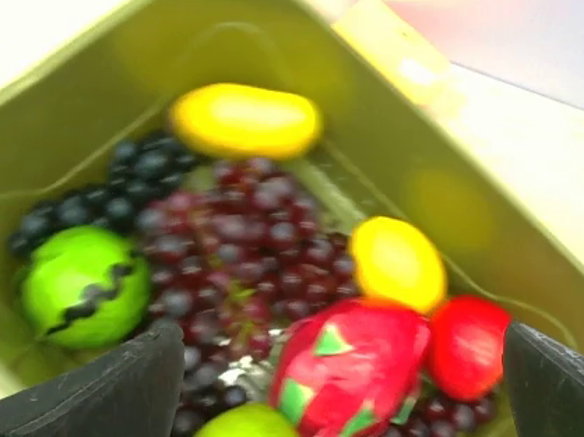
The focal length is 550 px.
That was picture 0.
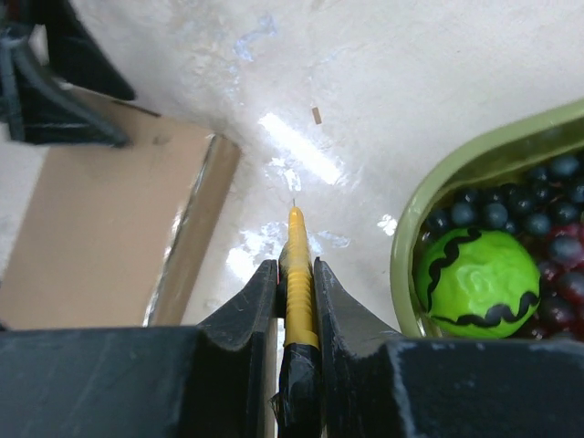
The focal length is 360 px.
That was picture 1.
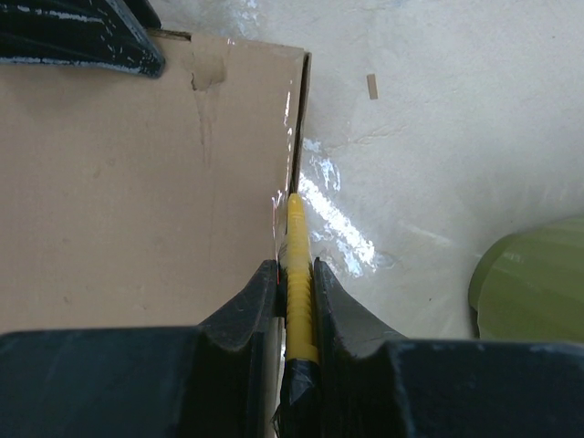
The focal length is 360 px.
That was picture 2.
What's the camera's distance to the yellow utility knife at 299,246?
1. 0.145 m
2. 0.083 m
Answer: 1
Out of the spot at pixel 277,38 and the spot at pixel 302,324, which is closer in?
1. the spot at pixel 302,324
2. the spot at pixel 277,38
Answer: 1
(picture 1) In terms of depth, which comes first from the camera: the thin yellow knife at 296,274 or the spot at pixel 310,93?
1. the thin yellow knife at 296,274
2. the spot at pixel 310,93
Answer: 1
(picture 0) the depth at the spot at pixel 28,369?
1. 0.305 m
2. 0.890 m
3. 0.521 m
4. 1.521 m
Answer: 1
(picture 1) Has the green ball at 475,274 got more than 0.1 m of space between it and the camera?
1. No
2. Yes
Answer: 2
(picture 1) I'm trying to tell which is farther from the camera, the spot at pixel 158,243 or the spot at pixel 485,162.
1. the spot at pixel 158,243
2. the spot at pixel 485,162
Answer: 1
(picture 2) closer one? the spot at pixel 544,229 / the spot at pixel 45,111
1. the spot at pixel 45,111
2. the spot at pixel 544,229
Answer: 1
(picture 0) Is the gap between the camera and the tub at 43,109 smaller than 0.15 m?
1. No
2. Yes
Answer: 1
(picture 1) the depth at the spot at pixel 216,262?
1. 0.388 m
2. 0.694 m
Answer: 1
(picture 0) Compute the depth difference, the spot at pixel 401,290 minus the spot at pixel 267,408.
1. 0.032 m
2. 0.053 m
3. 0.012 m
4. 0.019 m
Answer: 2
